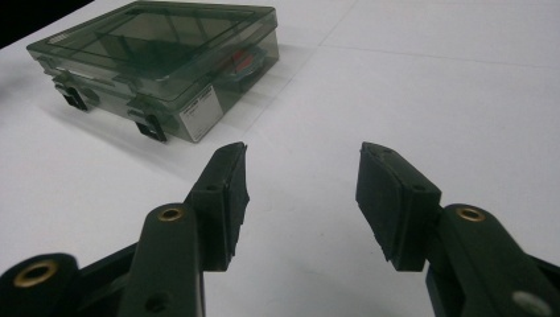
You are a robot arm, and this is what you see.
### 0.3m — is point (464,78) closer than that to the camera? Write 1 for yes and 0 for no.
1

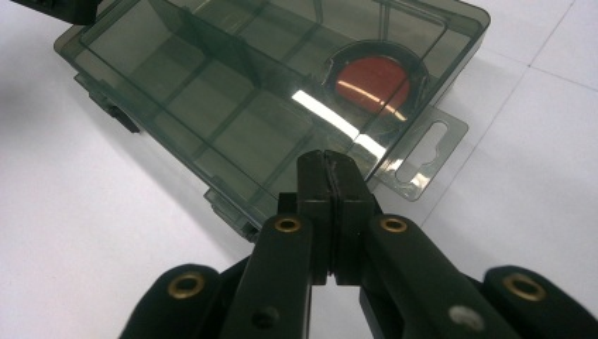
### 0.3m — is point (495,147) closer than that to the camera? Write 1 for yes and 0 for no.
1

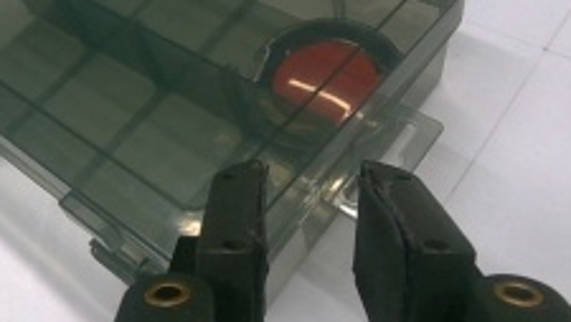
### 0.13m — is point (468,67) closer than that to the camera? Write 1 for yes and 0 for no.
0

